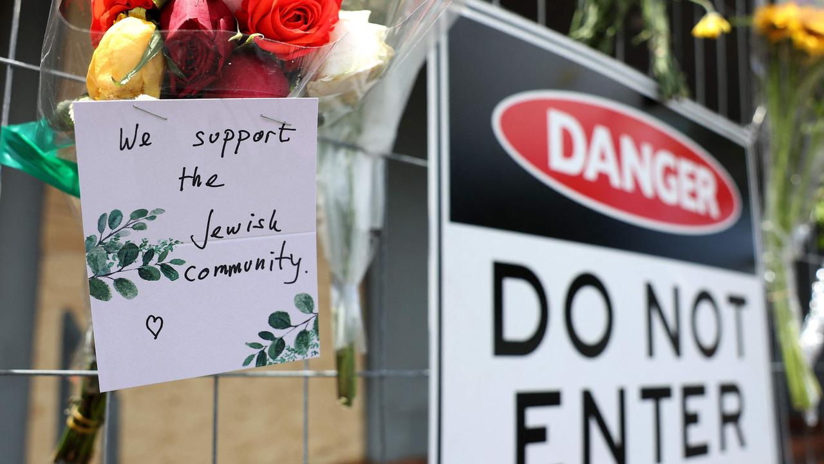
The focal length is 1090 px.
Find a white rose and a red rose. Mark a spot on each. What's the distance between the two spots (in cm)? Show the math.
White rose: at (353, 58), depth ≈ 69.6 cm
Red rose: at (250, 78), depth ≈ 66.5 cm
Offset in the image plane ≈ 6.4 cm
Depth offset = 69.6 - 66.5 = 3.1 cm
Straight-line distance = √(offset in the image plane² + depth offset²) = √(6.4² + 3.1²) = 7.1 cm
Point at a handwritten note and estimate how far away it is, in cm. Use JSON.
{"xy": [197, 234], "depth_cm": 66.0}
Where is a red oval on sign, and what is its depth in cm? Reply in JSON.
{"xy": [618, 160], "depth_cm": 128.8}
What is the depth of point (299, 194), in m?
0.684
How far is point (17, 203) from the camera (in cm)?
184.8
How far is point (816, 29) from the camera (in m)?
1.646
